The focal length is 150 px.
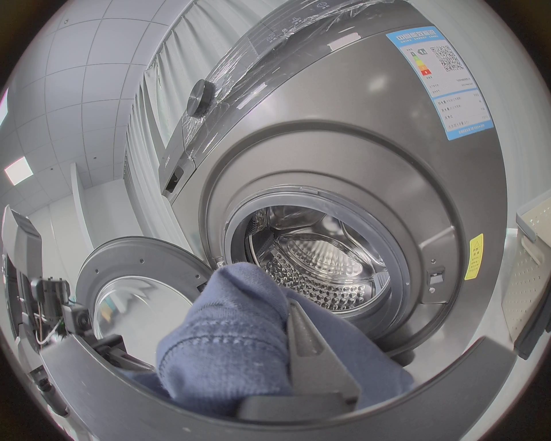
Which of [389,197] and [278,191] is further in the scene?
[278,191]

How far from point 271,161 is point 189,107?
6.69 inches

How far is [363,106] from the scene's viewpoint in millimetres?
99

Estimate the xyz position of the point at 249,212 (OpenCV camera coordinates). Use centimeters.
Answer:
(-4.0, -1.2, 21.7)

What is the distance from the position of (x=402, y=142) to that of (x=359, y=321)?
314 millimetres

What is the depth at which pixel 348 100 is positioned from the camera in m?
0.102

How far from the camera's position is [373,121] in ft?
0.329

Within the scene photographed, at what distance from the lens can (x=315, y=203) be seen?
16.1 cm

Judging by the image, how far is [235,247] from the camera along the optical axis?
29.5cm

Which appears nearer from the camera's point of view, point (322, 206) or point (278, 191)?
point (322, 206)

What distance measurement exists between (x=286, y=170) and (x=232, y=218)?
124 mm

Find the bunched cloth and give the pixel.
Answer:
[230,344]

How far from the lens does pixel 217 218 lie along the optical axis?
279 mm

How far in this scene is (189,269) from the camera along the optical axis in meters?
0.291

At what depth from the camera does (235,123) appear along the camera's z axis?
0.546ft

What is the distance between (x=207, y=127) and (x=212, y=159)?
0.051 meters

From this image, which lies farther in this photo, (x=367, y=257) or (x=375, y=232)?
(x=367, y=257)

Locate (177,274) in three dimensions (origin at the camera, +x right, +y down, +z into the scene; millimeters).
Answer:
(-217, 119, 278)
